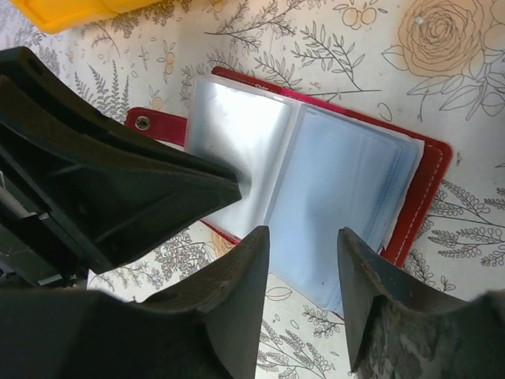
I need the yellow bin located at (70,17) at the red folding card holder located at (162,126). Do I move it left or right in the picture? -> right
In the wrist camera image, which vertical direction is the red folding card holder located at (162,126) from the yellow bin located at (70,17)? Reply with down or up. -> down
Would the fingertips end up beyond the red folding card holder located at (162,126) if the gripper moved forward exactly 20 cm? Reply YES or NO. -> YES
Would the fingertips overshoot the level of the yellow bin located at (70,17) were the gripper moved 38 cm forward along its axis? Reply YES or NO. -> YES
